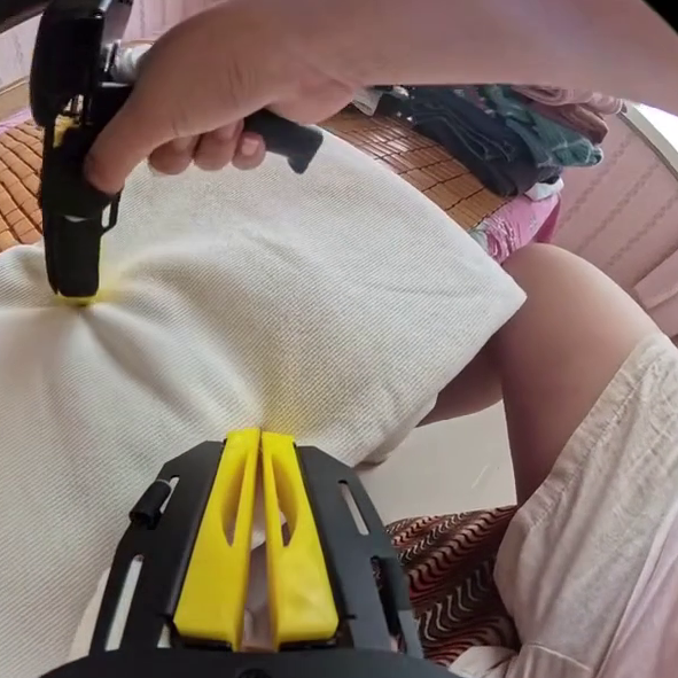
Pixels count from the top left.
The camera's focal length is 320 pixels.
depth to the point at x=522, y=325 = 40 centimeters.
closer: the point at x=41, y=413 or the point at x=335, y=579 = The point at x=335, y=579.
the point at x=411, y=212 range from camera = 28 centimeters.
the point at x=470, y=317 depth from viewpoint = 24 centimeters.
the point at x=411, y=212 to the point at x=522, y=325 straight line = 22 centimeters.
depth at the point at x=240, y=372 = 18 centimeters.
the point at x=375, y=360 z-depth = 19 centimeters.
